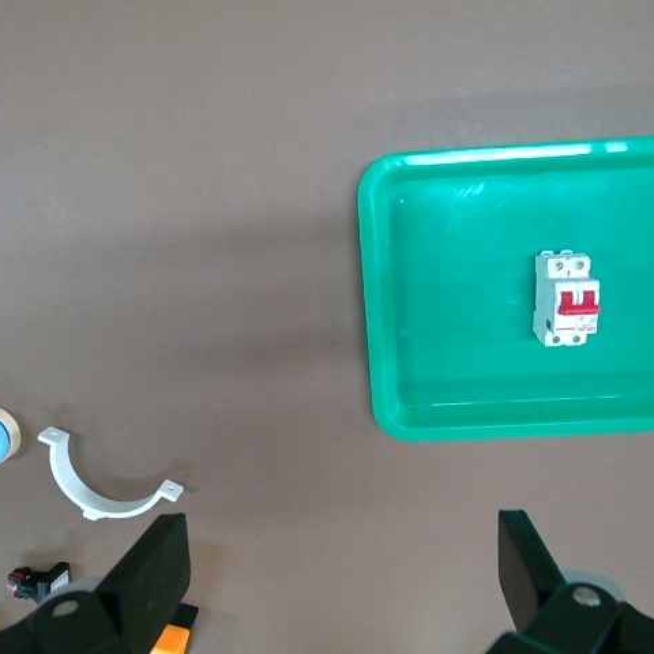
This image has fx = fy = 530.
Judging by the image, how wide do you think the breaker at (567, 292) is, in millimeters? Approx. 54mm
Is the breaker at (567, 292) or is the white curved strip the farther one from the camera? The white curved strip
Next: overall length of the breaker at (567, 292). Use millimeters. Approx. 81mm
